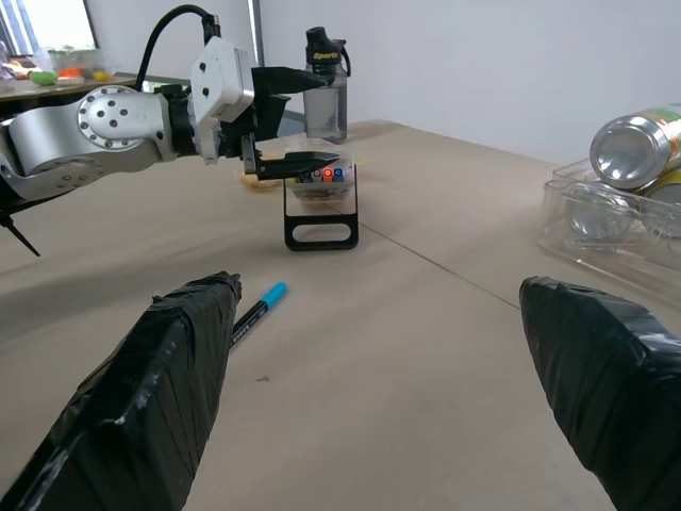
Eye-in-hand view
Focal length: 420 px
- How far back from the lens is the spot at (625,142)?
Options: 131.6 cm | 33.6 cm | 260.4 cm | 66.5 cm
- 33.6 cm
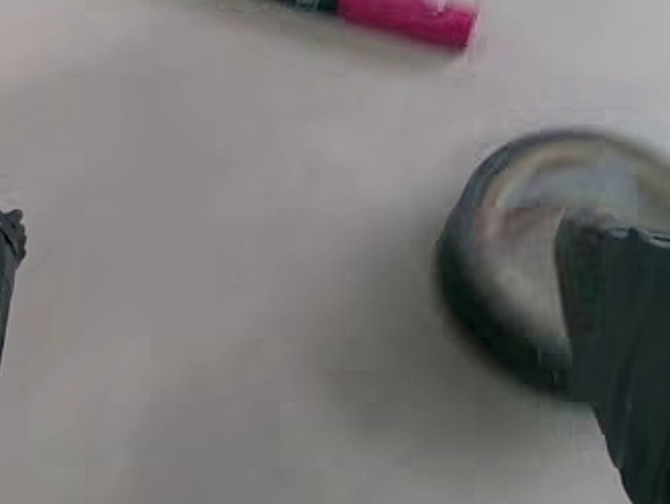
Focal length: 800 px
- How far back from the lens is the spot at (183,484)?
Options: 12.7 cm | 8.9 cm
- 12.7 cm
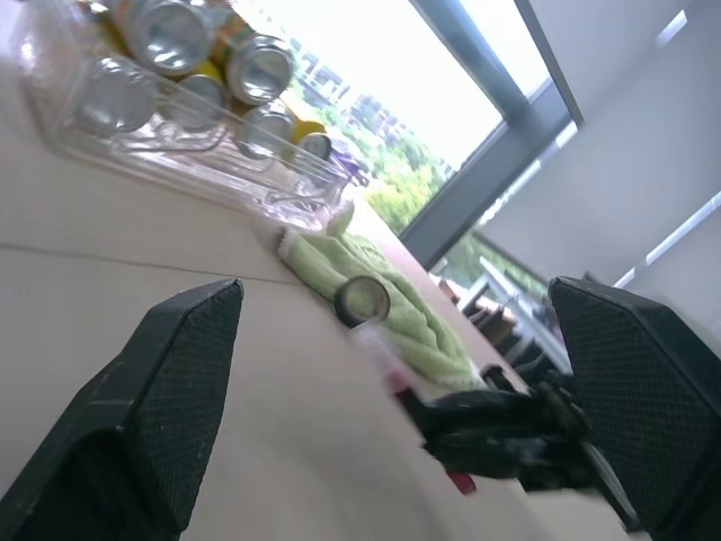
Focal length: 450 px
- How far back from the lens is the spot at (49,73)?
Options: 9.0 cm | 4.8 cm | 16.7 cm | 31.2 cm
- 31.2 cm
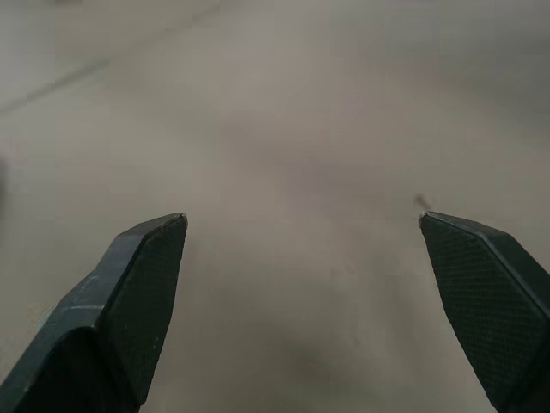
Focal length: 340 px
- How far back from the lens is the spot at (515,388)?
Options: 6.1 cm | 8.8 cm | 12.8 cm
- 6.1 cm
